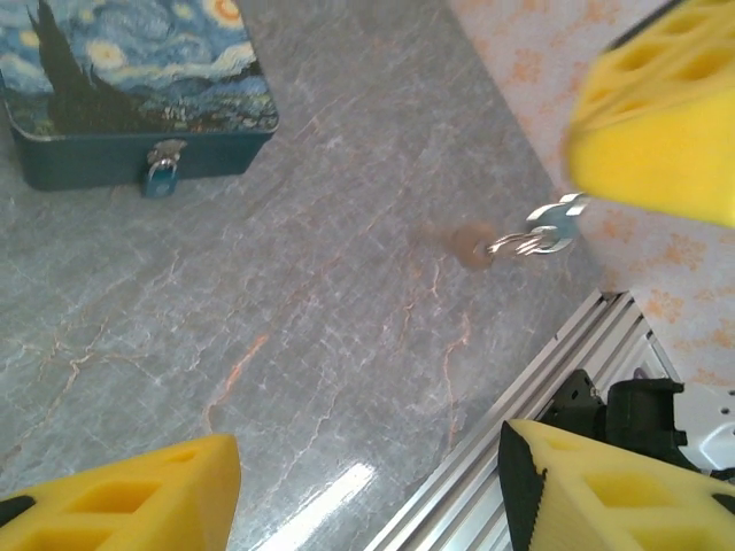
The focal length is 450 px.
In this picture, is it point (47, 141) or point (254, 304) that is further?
point (254, 304)

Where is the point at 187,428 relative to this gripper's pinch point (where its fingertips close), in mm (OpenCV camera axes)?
(-127, 75, 230)

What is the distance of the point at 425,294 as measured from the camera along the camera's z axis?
1.591 ft

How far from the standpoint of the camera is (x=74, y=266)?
1.036ft

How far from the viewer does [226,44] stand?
0.351m

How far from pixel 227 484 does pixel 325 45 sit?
530 millimetres

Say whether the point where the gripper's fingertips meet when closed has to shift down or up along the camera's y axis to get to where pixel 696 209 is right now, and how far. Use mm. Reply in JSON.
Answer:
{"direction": "up", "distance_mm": 49}

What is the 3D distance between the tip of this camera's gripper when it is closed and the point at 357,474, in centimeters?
31.8

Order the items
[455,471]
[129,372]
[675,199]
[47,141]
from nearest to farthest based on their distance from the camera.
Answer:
[675,199]
[47,141]
[129,372]
[455,471]

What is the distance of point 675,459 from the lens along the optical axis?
382mm

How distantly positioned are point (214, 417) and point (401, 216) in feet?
0.930

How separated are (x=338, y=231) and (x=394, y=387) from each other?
0.528 ft

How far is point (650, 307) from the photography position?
0.703 metres

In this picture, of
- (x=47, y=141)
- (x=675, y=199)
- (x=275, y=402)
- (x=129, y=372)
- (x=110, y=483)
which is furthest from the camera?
(x=275, y=402)

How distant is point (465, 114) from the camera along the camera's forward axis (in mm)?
627

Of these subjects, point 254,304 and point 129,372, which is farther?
point 254,304

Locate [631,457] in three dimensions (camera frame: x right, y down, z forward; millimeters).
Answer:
(44, 30, 73)

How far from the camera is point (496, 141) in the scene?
0.647m

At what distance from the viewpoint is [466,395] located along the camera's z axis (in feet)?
1.554

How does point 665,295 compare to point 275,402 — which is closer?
point 275,402

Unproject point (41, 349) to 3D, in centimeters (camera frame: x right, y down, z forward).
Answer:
(-20.9, 4.8, 29.2)

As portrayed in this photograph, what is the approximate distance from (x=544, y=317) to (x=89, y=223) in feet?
1.688

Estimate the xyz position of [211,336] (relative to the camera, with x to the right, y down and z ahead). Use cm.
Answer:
(-11.7, 4.7, 35.3)

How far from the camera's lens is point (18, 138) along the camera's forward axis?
10.36 inches

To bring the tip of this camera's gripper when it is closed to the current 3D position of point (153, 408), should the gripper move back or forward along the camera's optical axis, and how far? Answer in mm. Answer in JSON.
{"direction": "forward", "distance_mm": 222}

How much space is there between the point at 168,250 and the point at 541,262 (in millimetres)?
476

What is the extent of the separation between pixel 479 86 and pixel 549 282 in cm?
30.7
